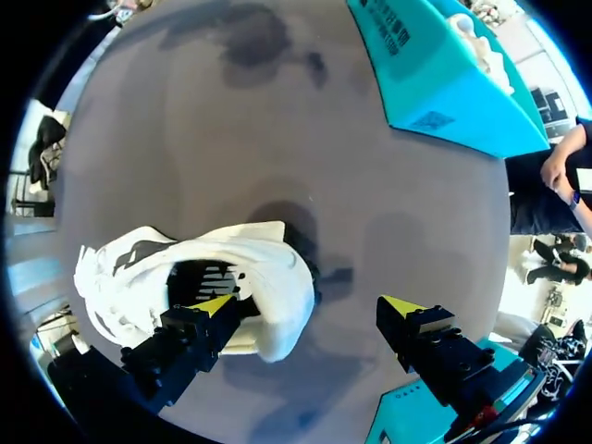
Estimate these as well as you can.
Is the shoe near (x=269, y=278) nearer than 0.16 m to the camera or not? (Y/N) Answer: Y
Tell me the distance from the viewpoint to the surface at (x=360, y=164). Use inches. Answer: 8 in
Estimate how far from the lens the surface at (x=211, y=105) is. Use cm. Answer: 17 cm
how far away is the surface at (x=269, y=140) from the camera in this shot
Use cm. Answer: 18 cm
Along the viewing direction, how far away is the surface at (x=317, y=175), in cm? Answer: 19 cm
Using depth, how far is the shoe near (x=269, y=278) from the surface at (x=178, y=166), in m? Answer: 0.17 m
